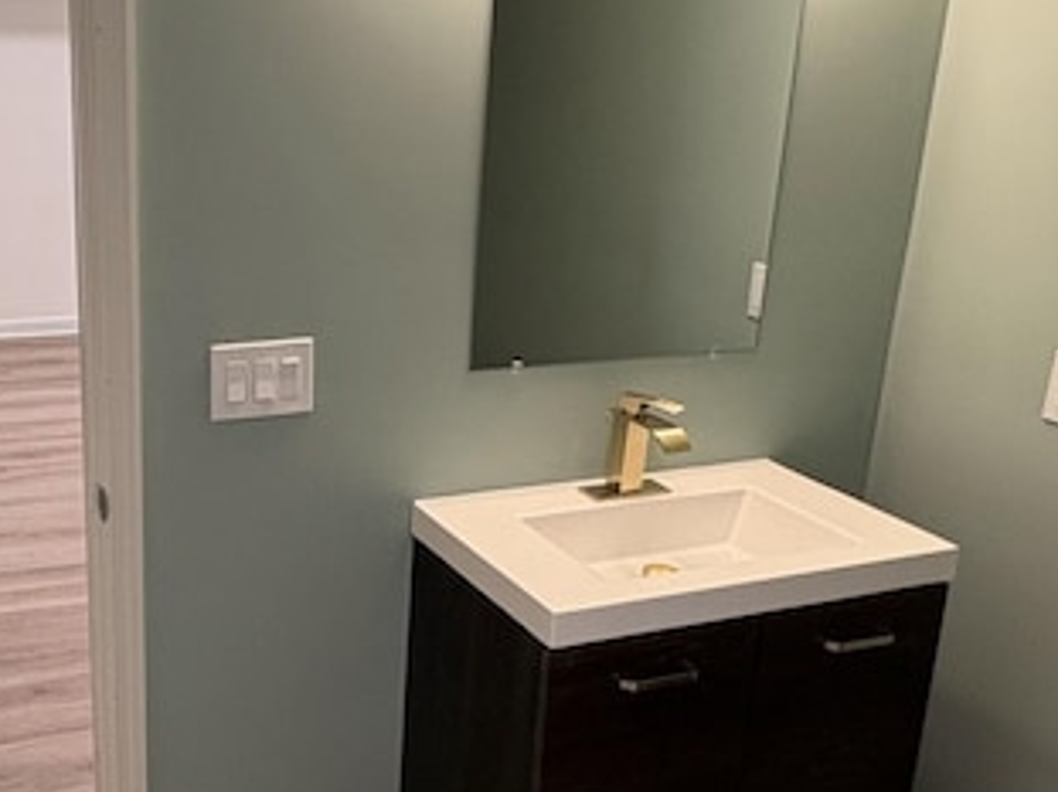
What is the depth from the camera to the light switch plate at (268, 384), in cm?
197.7
